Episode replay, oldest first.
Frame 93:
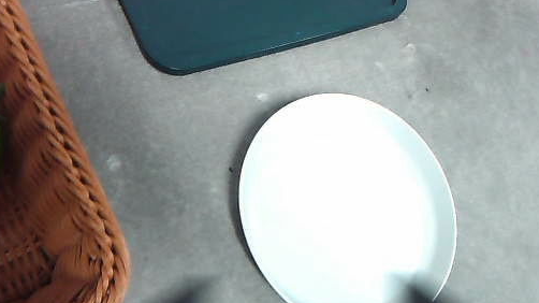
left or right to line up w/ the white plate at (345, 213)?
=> Confirmed: right.
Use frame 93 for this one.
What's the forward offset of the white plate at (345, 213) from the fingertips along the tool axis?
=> Looks like 24.3 centimeters.
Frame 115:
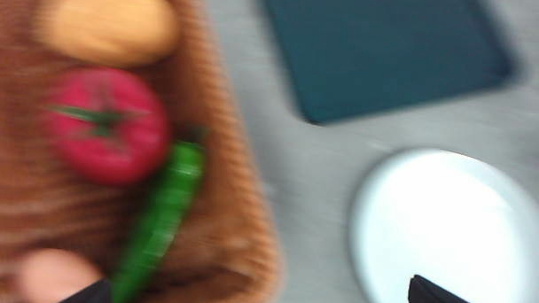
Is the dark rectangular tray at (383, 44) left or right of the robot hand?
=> Right for the dark rectangular tray at (383, 44).
